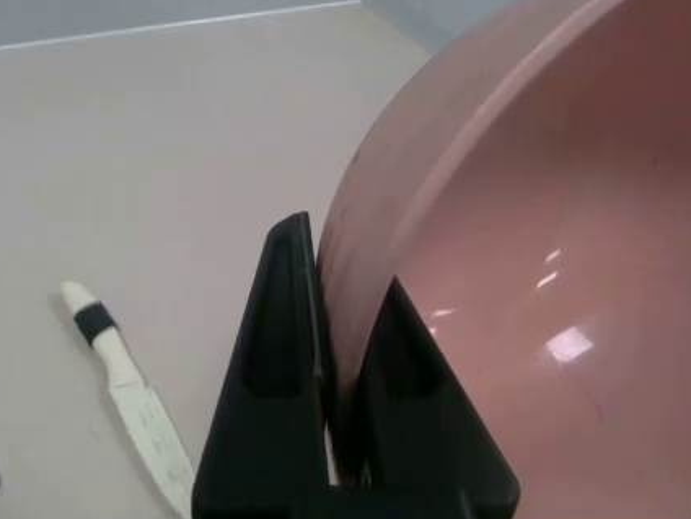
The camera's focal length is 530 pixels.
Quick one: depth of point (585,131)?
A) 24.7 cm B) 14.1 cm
B
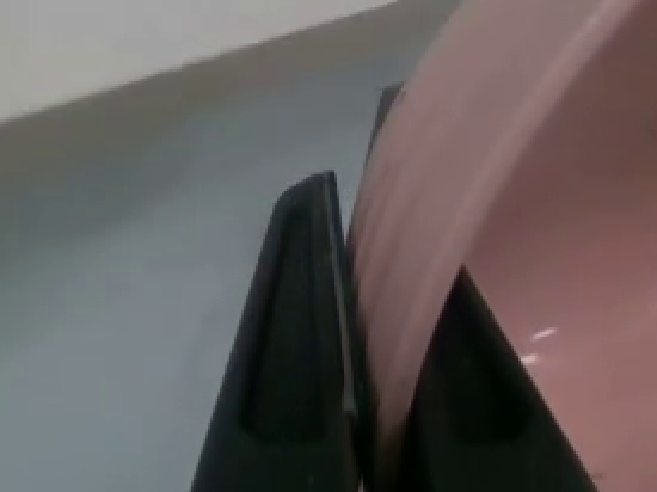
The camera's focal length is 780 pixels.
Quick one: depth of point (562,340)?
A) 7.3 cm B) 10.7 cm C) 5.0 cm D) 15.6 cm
D
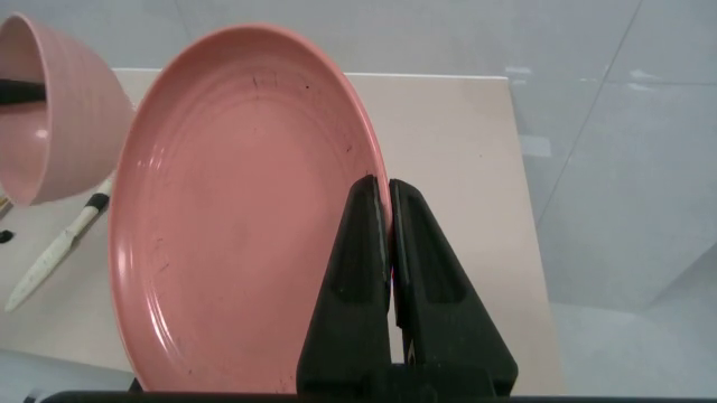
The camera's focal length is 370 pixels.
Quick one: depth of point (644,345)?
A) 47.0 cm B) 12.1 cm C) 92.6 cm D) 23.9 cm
C
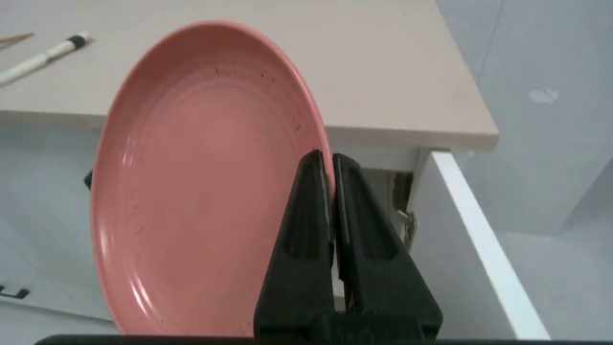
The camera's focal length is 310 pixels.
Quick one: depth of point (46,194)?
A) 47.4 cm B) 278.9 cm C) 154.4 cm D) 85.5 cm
A
